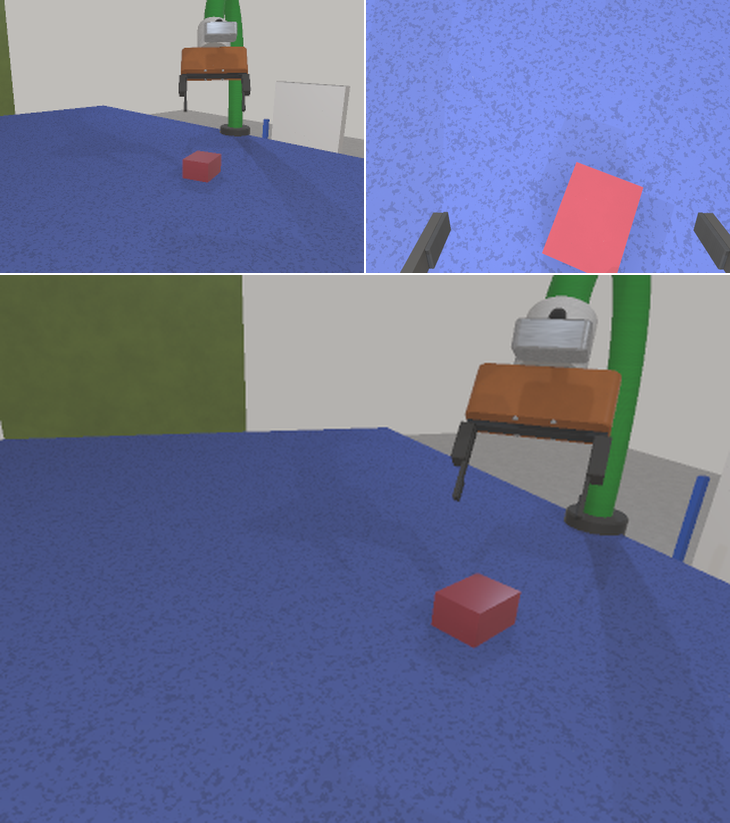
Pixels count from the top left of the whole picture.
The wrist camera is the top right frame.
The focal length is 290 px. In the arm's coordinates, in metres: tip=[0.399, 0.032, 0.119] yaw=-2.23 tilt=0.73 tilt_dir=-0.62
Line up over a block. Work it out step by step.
Block: pixel (593, 221)
Where the gripper would land if lowered straight down: (566, 223)
Offset right in the picture ≈ 0.019 m
Offset up in the picture ≈ 0.001 m
Picture right, in the arm's axes = (cos(yaw), sin(yaw)) = (cos(-2.23), sin(-2.23)) = (-0.612, -0.790)
Picture up, in the arm's axes = (-sin(yaw), cos(yaw)) = (0.790, -0.612)
Move = offset right × picture right + offset up × picture up = 0.019 × (-0.612, -0.790) + 0.001 × (0.790, -0.612) = (-0.011, -0.016) m
New position = tip + move = (0.399, 0.032) + (-0.011, -0.016) = (0.388, 0.016) m
Length of the move = √((-0.011)² + (-0.016)²) = 0.019 m
Lined up before the move (within 0.02 m)? 0.019 < 0.02, so yes
